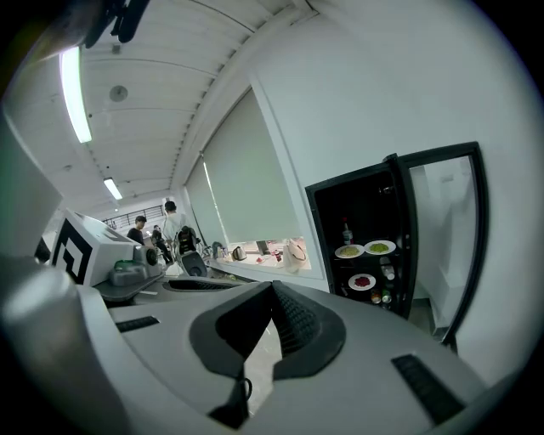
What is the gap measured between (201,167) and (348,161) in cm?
259.5

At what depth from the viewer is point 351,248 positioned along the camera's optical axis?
23.88 inches

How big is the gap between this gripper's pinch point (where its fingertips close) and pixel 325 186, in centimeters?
49.1

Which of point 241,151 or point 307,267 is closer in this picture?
point 307,267

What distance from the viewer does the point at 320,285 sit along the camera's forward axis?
3.471ft

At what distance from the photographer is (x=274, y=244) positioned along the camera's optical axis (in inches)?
62.99

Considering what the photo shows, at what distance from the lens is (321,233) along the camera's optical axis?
0.561 meters

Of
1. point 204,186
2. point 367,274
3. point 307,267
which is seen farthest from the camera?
point 204,186

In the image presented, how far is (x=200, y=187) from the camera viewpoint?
8.537ft

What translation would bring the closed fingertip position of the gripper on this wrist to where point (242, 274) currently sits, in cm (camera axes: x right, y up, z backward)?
(-46.4, -82.7, -178.1)

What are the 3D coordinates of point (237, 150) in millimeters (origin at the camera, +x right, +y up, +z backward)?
(-457, 879, -1527)

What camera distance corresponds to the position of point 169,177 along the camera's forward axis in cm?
310.4

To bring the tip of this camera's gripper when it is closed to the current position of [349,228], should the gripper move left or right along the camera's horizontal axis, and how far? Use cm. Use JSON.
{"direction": "right", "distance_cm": 49.2}

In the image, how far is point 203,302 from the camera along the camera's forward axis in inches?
2.27

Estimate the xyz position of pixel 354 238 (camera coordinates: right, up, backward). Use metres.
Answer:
(0.521, -0.126, -0.734)

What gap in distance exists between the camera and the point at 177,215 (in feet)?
5.164

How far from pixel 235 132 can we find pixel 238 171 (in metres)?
0.515

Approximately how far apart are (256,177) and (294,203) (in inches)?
25.44

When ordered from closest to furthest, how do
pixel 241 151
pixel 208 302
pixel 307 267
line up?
pixel 208 302 → pixel 307 267 → pixel 241 151

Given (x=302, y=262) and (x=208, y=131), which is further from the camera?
(x=208, y=131)

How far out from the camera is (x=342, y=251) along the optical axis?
0.617 meters

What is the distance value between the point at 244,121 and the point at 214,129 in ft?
2.500

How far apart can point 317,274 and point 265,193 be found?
97.5 centimetres

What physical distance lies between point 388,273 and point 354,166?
2.130 ft

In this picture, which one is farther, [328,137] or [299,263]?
[299,263]

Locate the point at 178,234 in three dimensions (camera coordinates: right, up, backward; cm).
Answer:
(-119.9, -20.8, -141.0)

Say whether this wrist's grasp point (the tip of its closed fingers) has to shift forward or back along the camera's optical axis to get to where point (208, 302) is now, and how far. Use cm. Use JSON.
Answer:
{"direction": "back", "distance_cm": 4.7}
